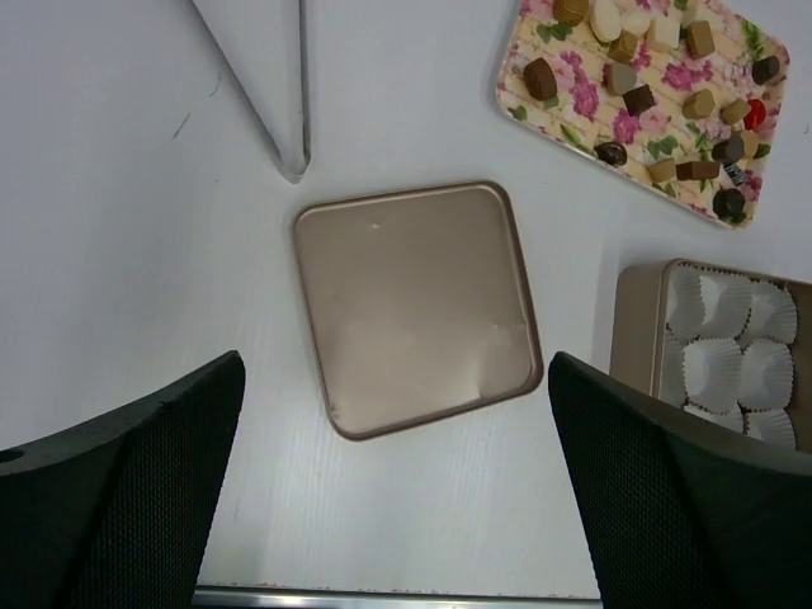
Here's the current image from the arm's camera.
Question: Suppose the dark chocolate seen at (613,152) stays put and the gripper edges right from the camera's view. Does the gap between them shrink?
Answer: Yes

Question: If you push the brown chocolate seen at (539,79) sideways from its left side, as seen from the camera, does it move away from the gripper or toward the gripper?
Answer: Away from the gripper

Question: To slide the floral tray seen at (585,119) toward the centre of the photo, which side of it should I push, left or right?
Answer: Right

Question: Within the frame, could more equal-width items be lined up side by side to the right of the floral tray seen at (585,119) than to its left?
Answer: No

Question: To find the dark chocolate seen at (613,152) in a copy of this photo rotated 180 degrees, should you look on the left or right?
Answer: Left

